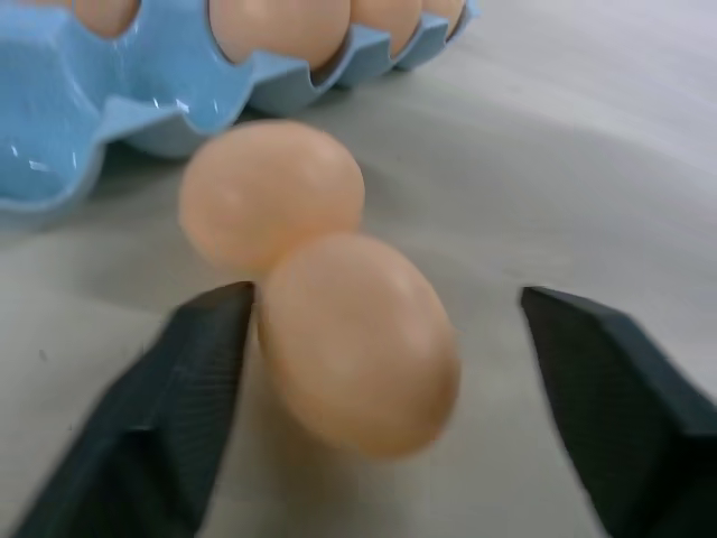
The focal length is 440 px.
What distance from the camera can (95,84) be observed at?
0.414 feet

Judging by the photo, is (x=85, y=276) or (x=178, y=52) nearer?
(x=85, y=276)

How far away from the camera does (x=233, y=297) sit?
0.288 feet

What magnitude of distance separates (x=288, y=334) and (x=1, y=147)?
96 mm

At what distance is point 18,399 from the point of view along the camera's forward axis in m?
0.091

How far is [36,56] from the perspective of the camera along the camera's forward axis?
11.9 cm

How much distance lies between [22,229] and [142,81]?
6.0 cm

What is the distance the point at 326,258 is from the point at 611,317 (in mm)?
54

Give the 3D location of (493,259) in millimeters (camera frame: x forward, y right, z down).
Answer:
(143, 44, -3)

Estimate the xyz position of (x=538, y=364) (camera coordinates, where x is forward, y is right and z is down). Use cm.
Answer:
(9.2, 3.8, 2.0)

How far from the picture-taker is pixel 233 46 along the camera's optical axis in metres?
0.143

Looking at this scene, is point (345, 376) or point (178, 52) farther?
point (178, 52)

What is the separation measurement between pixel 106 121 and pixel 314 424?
88 mm

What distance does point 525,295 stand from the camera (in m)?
0.097

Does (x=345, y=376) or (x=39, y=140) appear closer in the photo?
(x=345, y=376)

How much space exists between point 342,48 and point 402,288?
109mm

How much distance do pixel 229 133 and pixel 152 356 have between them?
0.214 ft

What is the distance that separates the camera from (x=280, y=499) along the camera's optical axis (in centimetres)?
8.6

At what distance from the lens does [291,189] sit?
0.101 m

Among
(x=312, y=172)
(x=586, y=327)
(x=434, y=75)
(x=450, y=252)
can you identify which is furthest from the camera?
(x=434, y=75)

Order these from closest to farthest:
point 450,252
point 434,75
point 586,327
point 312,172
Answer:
point 586,327, point 312,172, point 450,252, point 434,75

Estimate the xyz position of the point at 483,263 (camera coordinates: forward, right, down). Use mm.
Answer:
(140, 40, -2)

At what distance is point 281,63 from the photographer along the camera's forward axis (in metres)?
0.141
